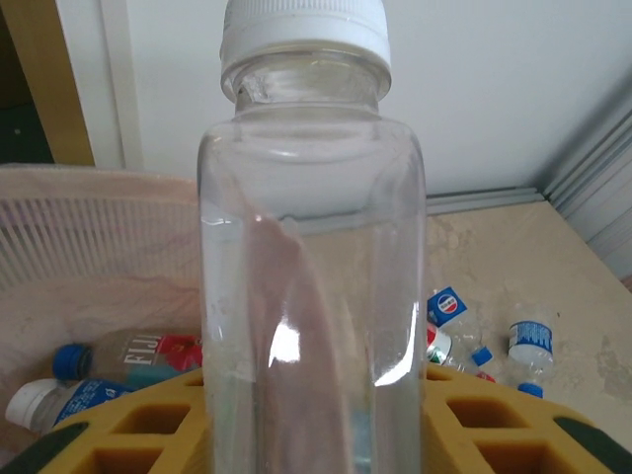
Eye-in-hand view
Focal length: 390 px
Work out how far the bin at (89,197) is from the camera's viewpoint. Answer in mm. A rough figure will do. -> About 249 mm.
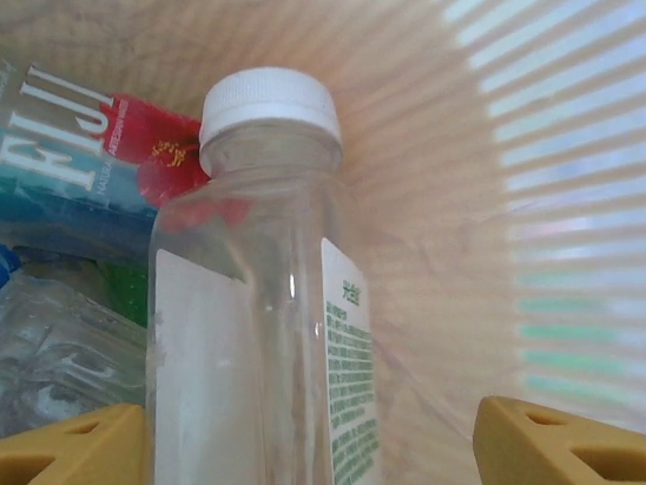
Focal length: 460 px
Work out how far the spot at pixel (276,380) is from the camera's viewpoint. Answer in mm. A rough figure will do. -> About 91 mm.
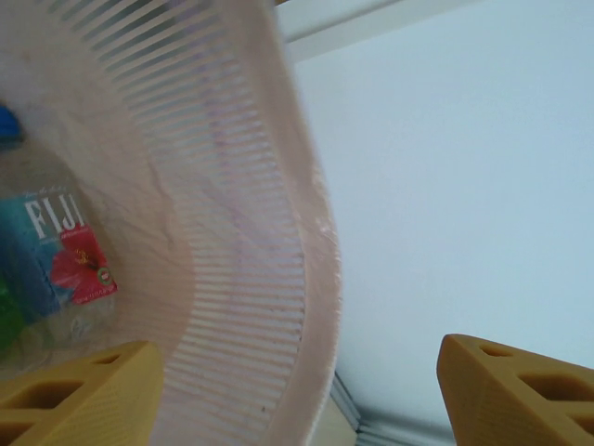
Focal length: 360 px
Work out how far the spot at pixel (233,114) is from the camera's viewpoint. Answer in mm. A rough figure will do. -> About 179 mm.
